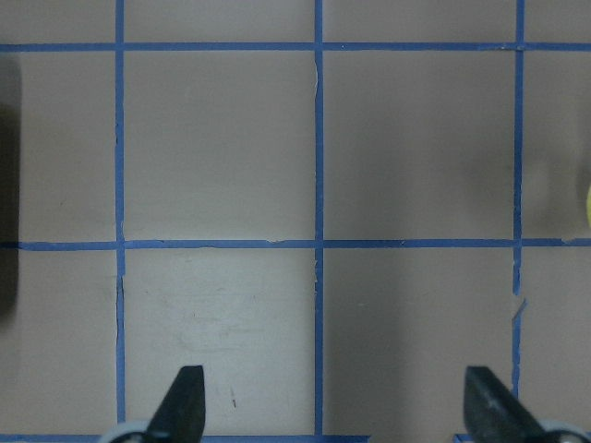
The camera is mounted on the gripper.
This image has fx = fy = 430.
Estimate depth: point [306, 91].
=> Around 51.8 centimetres.
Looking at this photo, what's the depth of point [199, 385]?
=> Around 13.9 centimetres.
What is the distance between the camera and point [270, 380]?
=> Around 52.2 centimetres.
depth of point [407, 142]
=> Around 52.0 centimetres.
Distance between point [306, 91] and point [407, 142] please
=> Around 13.8 centimetres.
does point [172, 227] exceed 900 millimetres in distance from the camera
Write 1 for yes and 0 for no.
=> 0
